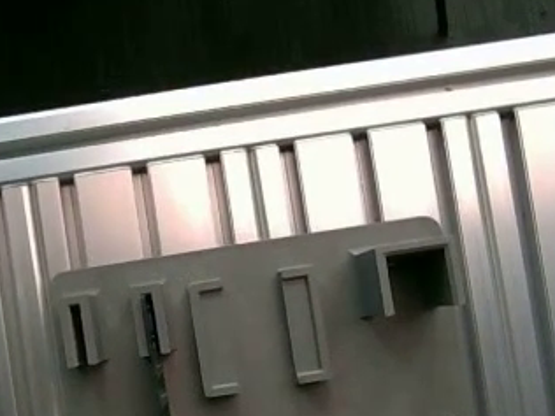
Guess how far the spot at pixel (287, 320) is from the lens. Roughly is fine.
14 in.
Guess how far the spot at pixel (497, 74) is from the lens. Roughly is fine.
16 in.
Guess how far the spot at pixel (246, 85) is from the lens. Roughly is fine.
15 in.
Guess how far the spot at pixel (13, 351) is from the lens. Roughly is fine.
14 in.
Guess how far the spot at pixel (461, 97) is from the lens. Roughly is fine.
16 in.
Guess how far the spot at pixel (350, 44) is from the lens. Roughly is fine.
51 in.
